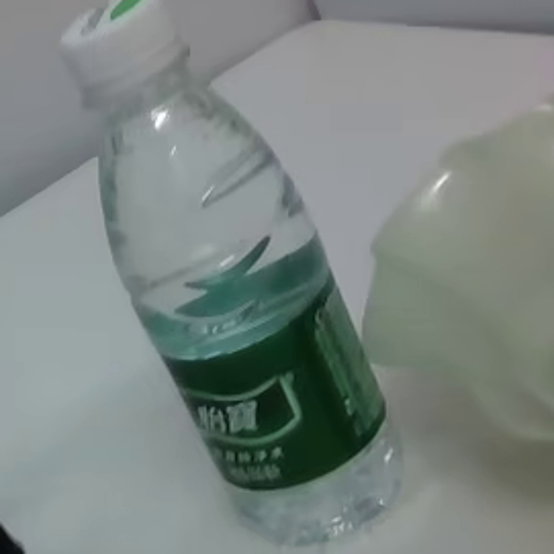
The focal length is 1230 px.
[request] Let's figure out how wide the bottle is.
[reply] A gripper closing on the bottle needs an opening of about 5.8 cm.
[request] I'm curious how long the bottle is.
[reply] Measured end to end, the bottle is approximately 18.0 cm.
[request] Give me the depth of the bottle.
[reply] From the viewpoint of this photo, the bottle is 35.6 cm away.
